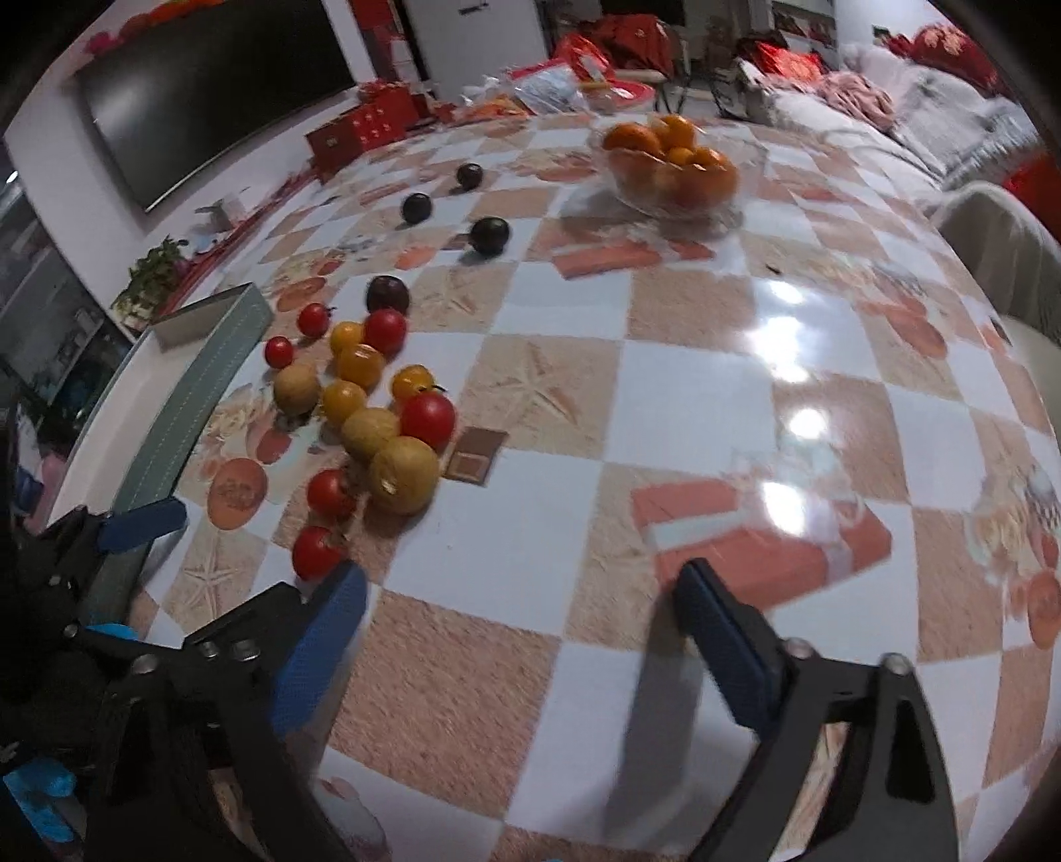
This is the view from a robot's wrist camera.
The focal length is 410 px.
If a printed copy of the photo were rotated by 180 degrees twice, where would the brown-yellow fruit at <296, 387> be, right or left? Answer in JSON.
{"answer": "left"}

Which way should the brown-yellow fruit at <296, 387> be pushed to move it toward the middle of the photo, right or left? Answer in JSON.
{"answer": "right"}

